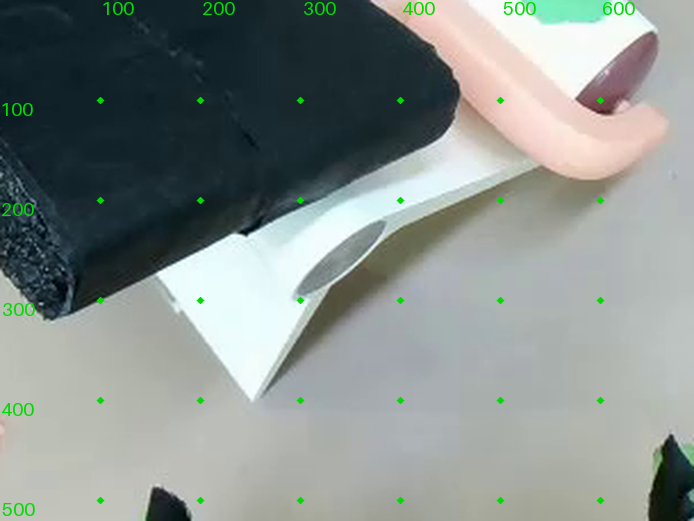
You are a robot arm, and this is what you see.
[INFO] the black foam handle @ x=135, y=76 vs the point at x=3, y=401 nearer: The black foam handle @ x=135, y=76.
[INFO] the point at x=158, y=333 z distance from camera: 256 millimetres.
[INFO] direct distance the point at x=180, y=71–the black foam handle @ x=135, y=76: 8 millimetres.
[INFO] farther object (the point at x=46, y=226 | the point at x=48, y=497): The point at x=48, y=497.
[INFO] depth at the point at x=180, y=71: 127 millimetres.
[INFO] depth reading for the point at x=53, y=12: 123 millimetres.
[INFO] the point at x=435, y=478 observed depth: 235 millimetres.
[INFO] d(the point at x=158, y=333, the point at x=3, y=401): 64 millimetres.
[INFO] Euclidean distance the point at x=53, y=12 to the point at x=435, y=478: 169 millimetres.
